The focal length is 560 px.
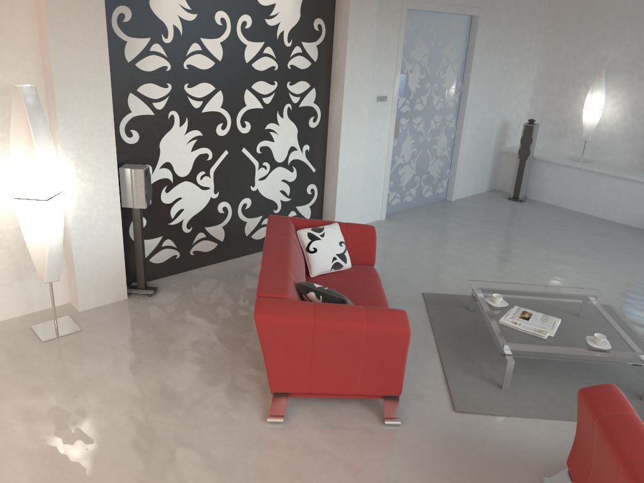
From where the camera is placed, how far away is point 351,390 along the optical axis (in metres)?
3.42

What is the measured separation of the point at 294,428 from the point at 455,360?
4.61 ft

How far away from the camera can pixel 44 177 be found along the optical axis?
12.1ft

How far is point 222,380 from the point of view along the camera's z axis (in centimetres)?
373

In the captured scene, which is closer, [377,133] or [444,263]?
[444,263]

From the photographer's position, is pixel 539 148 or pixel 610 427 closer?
pixel 610 427

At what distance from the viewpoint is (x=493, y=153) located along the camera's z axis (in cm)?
840

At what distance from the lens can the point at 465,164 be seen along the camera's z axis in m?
7.98

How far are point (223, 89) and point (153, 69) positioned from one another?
2.24 ft

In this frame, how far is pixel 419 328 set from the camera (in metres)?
4.52

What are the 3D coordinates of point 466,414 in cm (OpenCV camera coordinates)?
(92, 110, 354)

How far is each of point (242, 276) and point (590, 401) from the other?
3.32m

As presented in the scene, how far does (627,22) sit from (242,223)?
5921 mm

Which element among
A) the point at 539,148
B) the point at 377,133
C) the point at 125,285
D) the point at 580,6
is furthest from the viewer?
the point at 539,148

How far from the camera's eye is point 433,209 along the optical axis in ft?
24.9

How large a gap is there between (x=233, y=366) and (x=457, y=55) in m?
5.25

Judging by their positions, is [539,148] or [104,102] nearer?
[104,102]

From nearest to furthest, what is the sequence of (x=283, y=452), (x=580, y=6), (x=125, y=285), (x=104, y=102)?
(x=283, y=452)
(x=104, y=102)
(x=125, y=285)
(x=580, y=6)

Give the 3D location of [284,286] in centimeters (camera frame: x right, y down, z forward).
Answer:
(-23, 28, 345)

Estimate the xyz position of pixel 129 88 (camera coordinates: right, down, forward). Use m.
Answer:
(-1.51, -1.20, 4.38)

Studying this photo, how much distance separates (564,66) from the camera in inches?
323

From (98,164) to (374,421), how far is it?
2.73 metres

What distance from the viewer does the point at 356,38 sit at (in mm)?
5565
